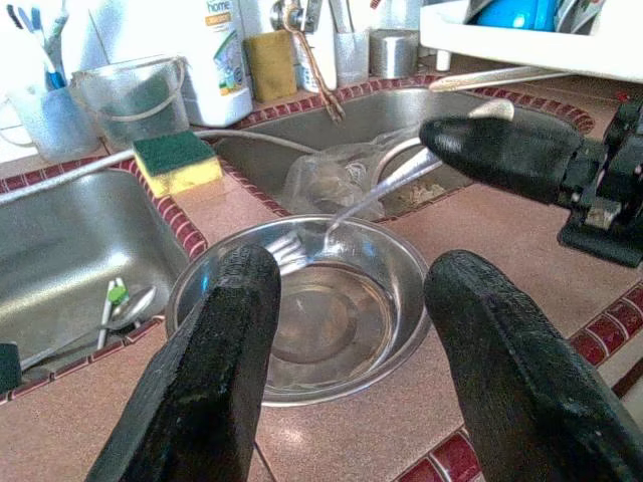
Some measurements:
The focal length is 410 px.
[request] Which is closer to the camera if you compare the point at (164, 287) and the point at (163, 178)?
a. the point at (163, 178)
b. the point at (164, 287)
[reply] a
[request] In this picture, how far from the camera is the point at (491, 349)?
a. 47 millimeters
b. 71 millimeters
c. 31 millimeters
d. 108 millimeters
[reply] b
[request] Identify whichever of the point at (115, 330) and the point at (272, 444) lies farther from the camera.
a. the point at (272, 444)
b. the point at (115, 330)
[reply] b
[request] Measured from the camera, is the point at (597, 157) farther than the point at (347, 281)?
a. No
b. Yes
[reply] a
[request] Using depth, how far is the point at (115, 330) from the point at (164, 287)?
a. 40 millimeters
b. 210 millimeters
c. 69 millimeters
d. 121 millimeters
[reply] c
